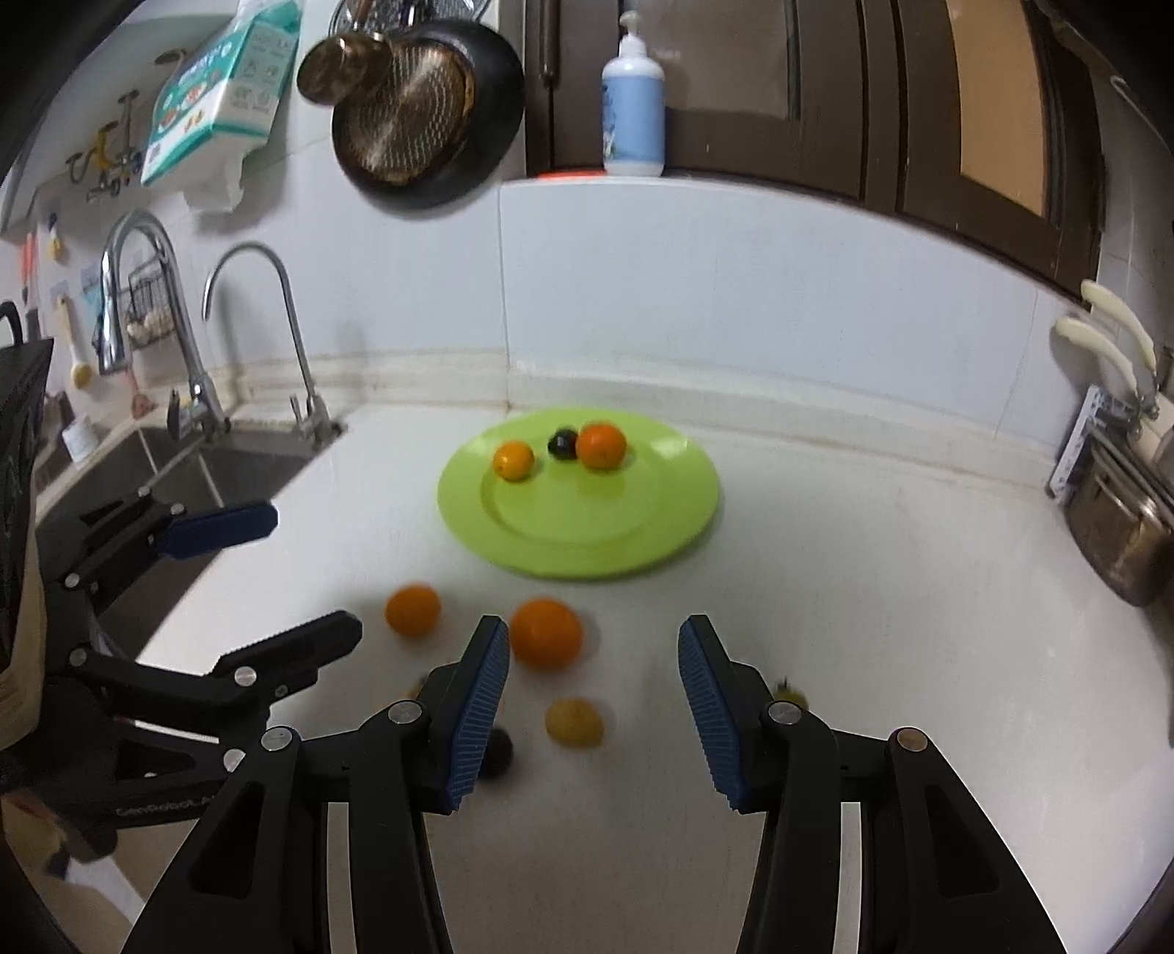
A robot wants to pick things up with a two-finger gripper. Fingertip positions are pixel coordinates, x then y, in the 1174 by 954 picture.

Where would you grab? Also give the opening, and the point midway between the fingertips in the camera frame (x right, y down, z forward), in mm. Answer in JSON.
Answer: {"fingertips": [[573, 769], [577, 695]], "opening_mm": 42, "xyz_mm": [-9, 111, 203]}

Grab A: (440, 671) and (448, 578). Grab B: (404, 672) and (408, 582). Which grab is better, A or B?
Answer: B

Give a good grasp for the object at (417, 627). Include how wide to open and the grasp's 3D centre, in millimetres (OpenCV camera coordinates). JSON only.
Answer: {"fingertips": [[379, 625], [454, 627]], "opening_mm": 50, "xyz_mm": [-107, 73, 250]}

